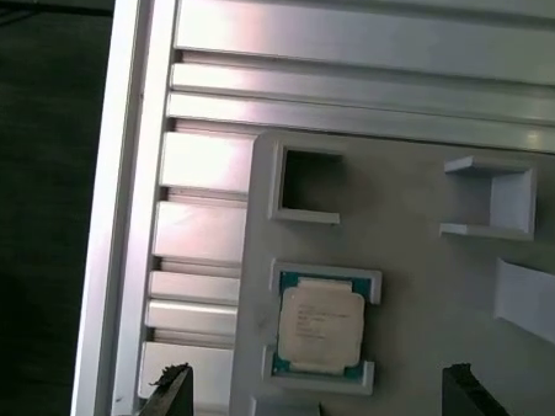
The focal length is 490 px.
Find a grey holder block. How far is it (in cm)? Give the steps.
Position in the image: (502, 216)
Edge pixels: (486, 236), (492, 159)
Span in pixels = √((492 - 486)² + (236 - 159)²) = 77 px
Actual span ≈ 3.7 cm
Depth = focal length · actual span / span in pixels = 490 · 3.7 / 77 = 23.5 cm
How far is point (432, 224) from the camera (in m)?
0.271
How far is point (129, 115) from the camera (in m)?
0.281
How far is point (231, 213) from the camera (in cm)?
27.8
